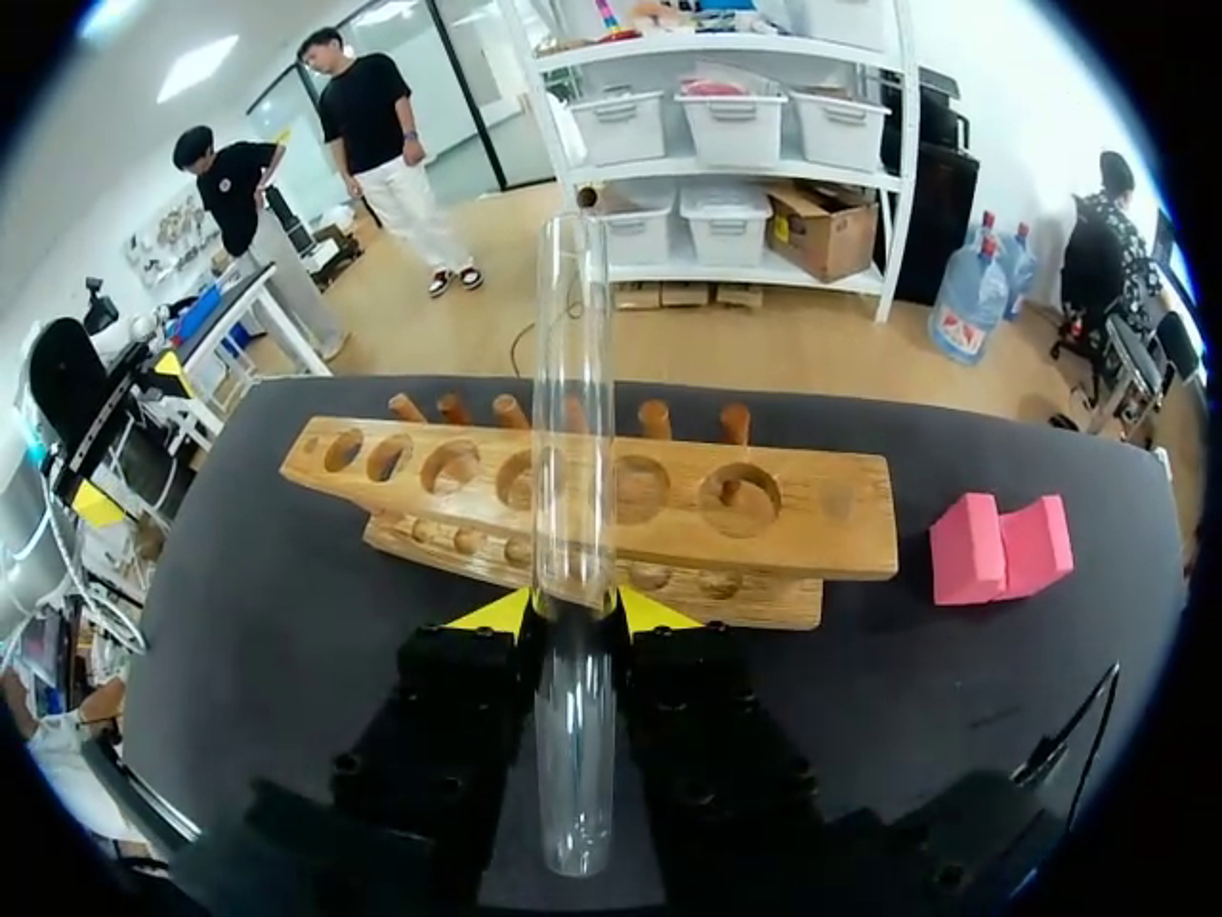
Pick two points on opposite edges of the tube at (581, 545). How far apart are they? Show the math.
Physical span ≈ 2.1 cm
Opposite edges: (533, 545), (611, 545)
Apparent span = 611 - 533 = 78 px
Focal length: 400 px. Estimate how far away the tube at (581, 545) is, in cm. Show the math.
Distance from the camera = focal length * physical span / apparent span = 400 * 2.1 / 78 = 10.8 cm
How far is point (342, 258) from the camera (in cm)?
287.5
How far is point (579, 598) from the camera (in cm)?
10.1
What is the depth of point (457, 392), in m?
0.280
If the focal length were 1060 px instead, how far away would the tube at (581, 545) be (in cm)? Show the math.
Distance from the camera = focal length * physical span / apparent span = 1060 * 2.1 / 78 = 28.5 cm
